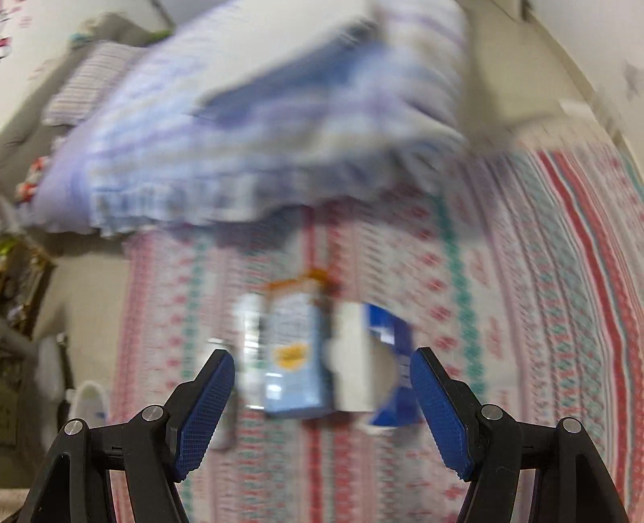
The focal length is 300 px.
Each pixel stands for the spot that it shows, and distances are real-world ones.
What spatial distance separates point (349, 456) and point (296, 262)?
0.214 m

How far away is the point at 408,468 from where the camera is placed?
216 millimetres

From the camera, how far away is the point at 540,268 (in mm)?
247

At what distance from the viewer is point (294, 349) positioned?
0.245 meters

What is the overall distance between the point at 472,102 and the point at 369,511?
1.700ft

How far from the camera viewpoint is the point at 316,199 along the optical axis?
0.327m

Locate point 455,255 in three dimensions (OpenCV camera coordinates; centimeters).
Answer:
(13.1, -1.7, 28.4)

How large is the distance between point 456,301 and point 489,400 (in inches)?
3.89

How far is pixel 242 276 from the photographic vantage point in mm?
355

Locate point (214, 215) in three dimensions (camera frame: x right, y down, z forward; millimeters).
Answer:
(-127, -65, 323)

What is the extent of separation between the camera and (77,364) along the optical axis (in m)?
0.843

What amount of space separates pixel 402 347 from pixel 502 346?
9.8 centimetres

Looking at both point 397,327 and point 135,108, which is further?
point 135,108

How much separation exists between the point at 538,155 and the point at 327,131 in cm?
27.7

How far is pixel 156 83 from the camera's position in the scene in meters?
0.344

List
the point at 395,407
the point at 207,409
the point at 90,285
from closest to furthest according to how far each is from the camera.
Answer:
the point at 207,409
the point at 395,407
the point at 90,285

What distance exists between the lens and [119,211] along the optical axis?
436mm

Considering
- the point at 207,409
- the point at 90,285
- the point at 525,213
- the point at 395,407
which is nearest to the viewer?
the point at 207,409

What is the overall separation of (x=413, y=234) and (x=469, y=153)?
142mm

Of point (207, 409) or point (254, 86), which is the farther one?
point (254, 86)

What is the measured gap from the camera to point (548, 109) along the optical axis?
0.310m

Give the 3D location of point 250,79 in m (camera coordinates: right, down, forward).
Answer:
(-0.070, -0.183, 0.235)

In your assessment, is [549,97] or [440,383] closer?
[440,383]
